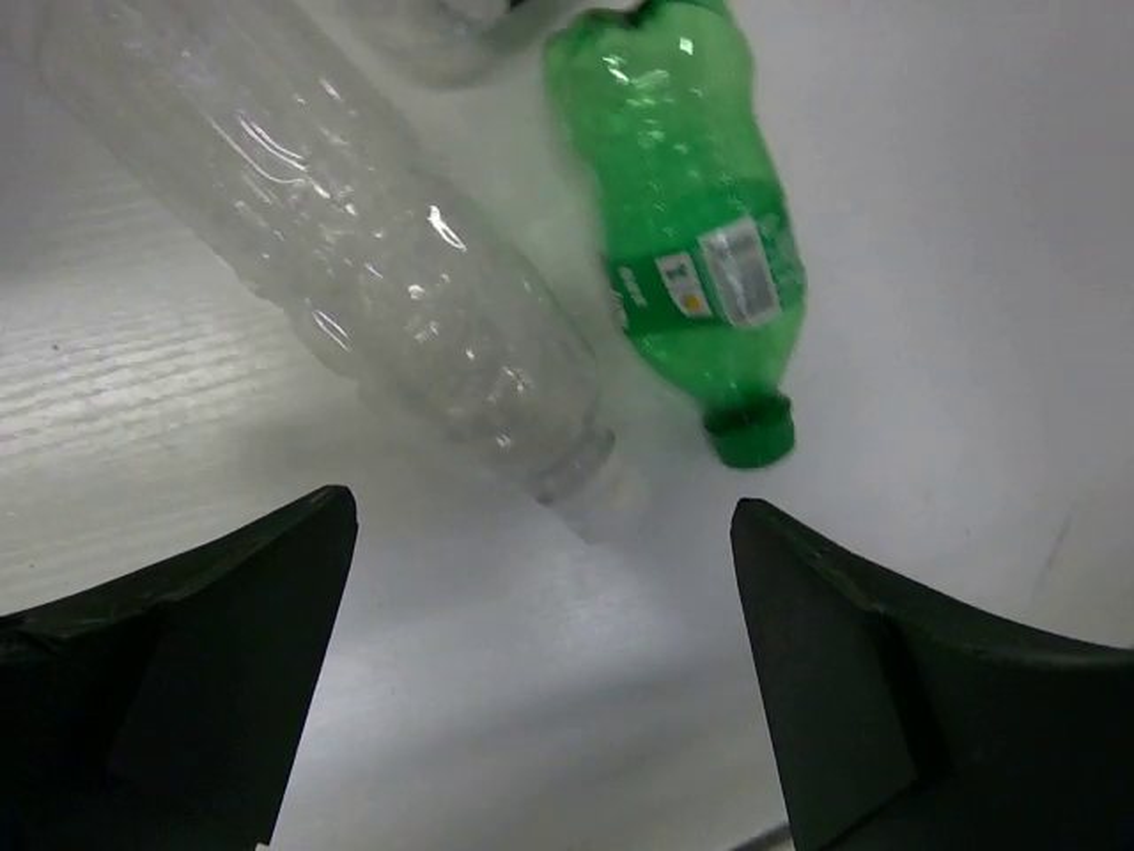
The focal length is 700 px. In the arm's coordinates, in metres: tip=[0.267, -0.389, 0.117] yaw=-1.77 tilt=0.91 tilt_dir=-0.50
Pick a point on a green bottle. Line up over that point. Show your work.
Green bottle: pixel (651, 80)
Where the gripper would land: (452, 471)
Error right in the picture ≈ 0.044 m
Error up in the picture ≈ 0.115 m
Picture right, in the arm's axes = (cos(yaw), sin(yaw)) = (cos(-1.77), sin(-1.77)) = (-0.198, -0.980)
Picture up, in the arm's axes = (-sin(yaw), cos(yaw)) = (0.980, -0.198)
Move = error right × picture right + error up × picture up = 0.044 × (-0.198, -0.980) + 0.115 × (0.980, -0.198) = (0.104, -0.066) m
New position = tip + move = (0.267, -0.389) + (0.104, -0.066) = (0.371, -0.455) m
Length of the move = √(0.104² + (-0.066)²) = 0.123 m
Already lined up (within 0.02 m)? 0.123 ≥ 0.02, so no
